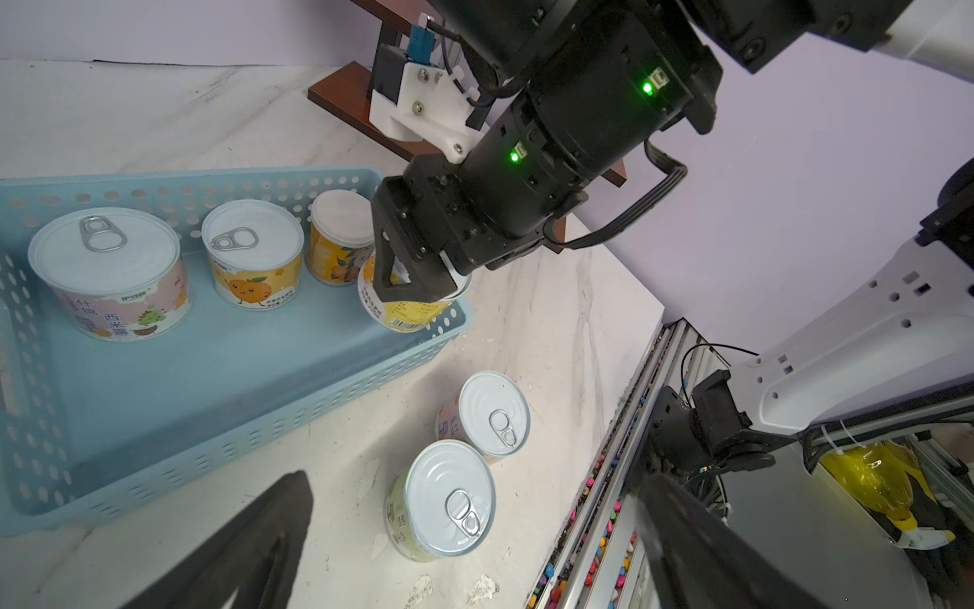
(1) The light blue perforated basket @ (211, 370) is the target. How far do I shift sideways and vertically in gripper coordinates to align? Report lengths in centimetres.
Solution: Left: 22.2 centimetres, down: 8.9 centimetres.
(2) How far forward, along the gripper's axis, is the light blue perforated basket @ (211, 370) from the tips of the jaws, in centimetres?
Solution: 16.7 centimetres.
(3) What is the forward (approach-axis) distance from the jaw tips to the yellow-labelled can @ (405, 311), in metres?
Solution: 0.169 metres.
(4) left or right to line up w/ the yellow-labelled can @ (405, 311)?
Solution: Left.
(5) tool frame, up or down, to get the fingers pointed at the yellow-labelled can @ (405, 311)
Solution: Down.
